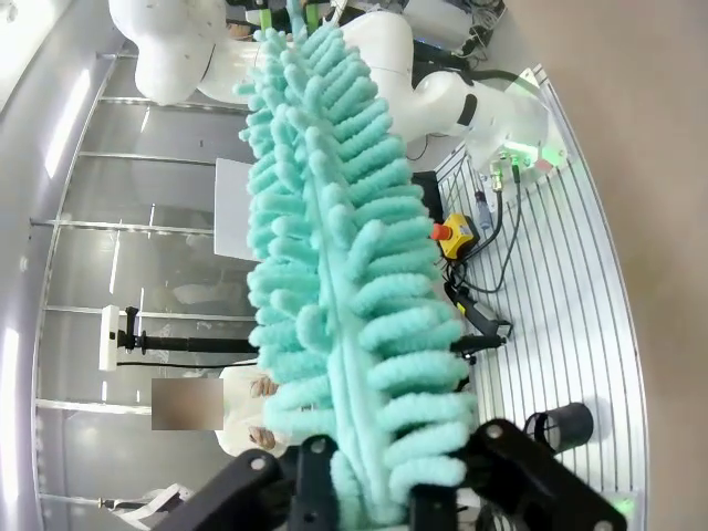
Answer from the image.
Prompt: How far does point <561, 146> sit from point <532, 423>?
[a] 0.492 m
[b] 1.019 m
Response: [a] 0.492 m

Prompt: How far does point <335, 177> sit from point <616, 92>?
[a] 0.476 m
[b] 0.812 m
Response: [a] 0.476 m

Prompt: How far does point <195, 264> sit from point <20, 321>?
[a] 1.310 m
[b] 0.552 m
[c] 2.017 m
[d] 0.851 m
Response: [a] 1.310 m

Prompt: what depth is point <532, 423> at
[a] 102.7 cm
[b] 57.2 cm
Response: [b] 57.2 cm

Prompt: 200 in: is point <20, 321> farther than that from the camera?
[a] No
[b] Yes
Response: [a] No

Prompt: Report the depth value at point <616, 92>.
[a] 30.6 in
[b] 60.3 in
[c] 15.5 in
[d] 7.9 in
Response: [c] 15.5 in

